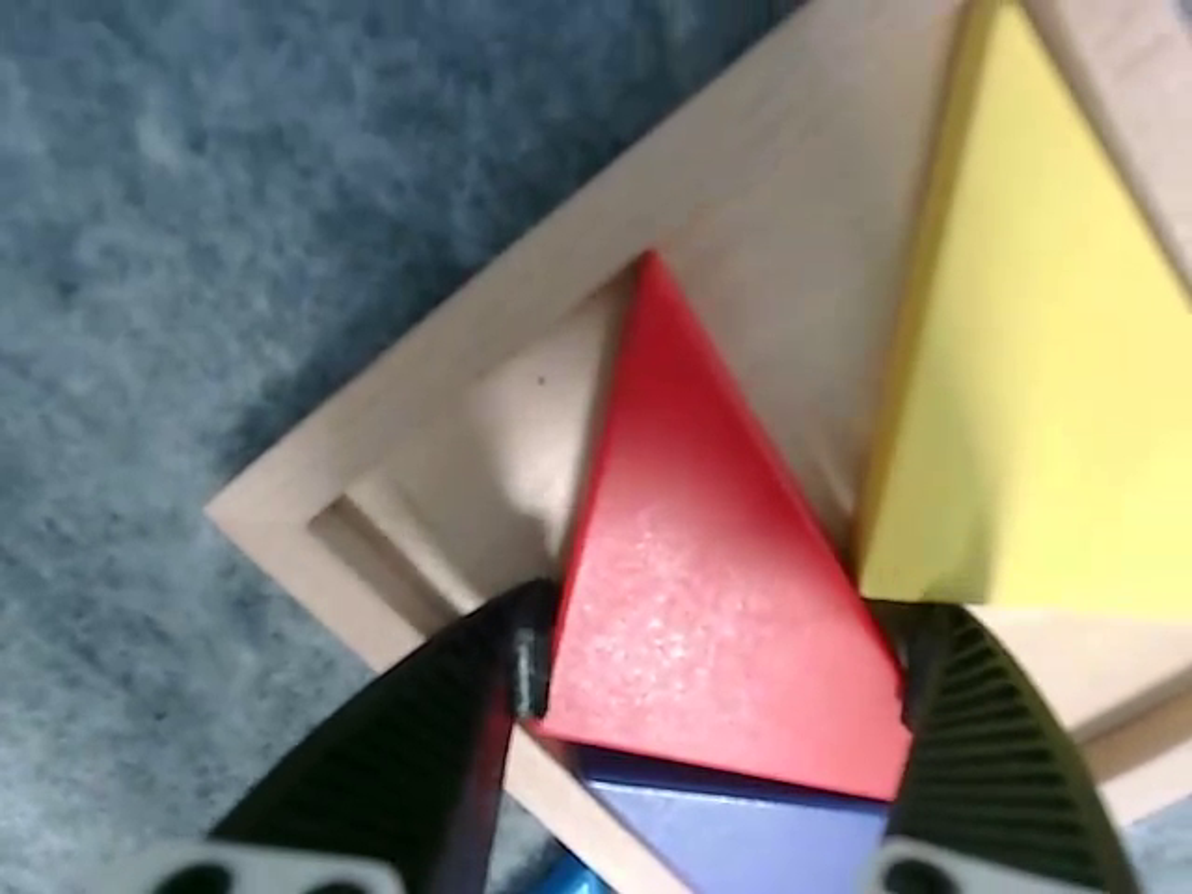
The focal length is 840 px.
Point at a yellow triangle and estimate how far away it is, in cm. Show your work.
Position in the image: (1029, 483)
Endpoints: (1023, 604), (1059, 74)
Apparent span = sqrt((1059 - 1023)**2 + (604 - 74)**2) = 531 px
Physical span ~ 6.6 cm
Depth = focal length * physical span / apparent span = 840 * 6.6 / 531 = 10.4 cm
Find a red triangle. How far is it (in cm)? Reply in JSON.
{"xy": [717, 647], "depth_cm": 11.2}
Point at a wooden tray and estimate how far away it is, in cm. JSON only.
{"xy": [423, 488], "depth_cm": 11.2}
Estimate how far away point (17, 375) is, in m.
0.109
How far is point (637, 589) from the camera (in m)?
0.108
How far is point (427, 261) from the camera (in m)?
0.102
